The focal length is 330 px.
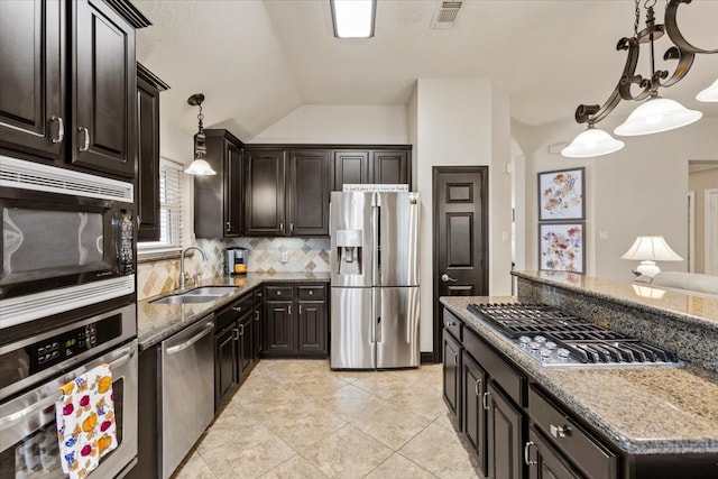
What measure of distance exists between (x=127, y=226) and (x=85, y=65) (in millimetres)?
619

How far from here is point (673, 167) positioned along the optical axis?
4.96 metres

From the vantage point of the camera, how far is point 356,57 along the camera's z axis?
127 inches

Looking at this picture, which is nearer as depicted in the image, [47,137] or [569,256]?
[47,137]

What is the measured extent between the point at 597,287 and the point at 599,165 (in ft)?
13.3

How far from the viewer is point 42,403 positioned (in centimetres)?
105

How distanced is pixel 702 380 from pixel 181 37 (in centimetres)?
316

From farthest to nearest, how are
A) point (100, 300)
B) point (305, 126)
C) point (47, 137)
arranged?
point (305, 126) → point (100, 300) → point (47, 137)

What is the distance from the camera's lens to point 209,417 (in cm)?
232

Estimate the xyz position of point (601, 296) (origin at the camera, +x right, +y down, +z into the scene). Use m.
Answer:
(1.21, 0.29, 1.66)

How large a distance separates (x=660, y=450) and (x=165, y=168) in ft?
12.2

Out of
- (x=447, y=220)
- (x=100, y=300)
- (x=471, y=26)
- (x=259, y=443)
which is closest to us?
(x=100, y=300)

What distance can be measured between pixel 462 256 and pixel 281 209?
2.21 metres

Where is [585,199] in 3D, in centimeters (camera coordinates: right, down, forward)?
(335, -60, 493)

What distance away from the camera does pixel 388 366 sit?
11.4 ft

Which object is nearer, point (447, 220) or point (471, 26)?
point (471, 26)

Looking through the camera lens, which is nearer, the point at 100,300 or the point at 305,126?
the point at 100,300

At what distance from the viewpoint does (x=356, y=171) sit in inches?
162

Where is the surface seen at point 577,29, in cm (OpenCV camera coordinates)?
(187, -180, 286)

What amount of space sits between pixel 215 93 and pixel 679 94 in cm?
558

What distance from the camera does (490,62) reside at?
10.9ft

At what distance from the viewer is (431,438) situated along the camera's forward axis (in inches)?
91.6

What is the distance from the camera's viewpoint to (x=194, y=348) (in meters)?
2.08
